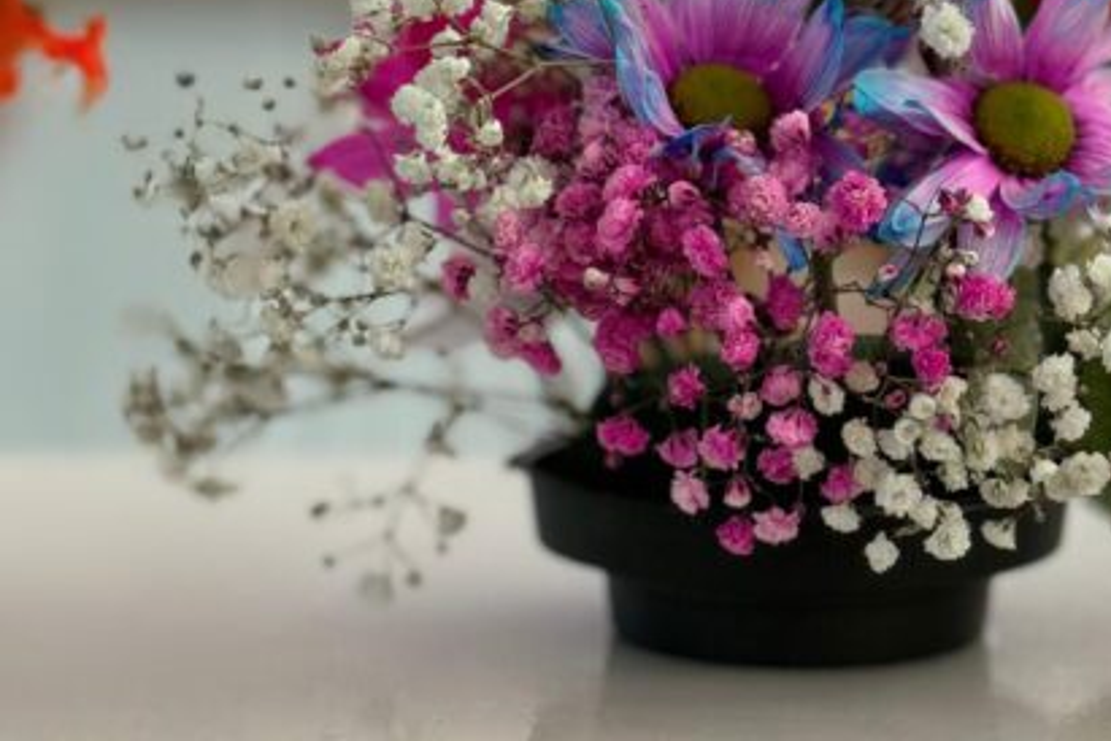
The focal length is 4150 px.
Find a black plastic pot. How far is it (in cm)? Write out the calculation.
Position in the image: (760, 585)
Edges: (544, 536), (982, 617)
Size in the image = sqrt((982 - 544)^2 + (617 - 536)^2) = 445 px
Actual size: about 8.5 cm
Distance = focal length * actual size / size in the image = 4150 * 8.5 / 445 = 79.3 cm
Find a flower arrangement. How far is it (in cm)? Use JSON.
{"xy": [774, 185], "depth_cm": 72.0}
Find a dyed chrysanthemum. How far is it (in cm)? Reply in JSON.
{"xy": [1036, 120], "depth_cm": 75.6}
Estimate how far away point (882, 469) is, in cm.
73.6
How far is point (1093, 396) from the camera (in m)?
0.747
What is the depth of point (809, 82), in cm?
75.3
